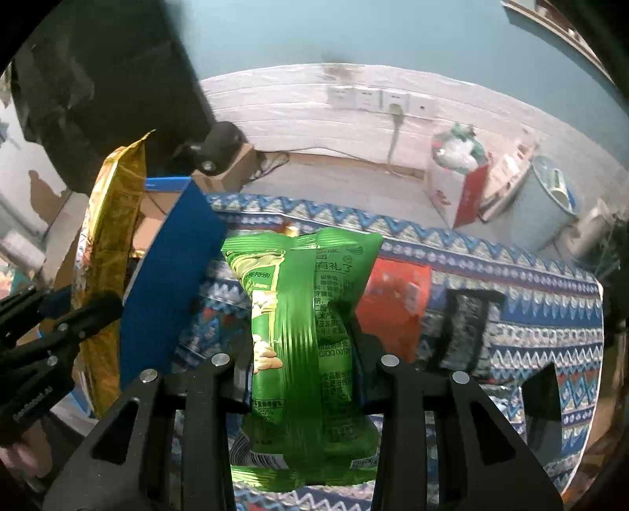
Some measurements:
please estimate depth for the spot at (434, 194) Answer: Maybe 0.654 m.
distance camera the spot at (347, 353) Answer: It's 0.082 m away.
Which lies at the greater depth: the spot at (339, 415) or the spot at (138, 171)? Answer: The farther one is the spot at (138, 171).
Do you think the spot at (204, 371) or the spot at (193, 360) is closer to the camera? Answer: The spot at (204, 371) is closest.
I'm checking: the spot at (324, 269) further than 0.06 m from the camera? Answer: yep
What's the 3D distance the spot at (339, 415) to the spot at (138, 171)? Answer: Roughly 0.164 m in a straight line.
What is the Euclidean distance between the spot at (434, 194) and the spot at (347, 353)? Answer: Somewhere around 0.723 m.
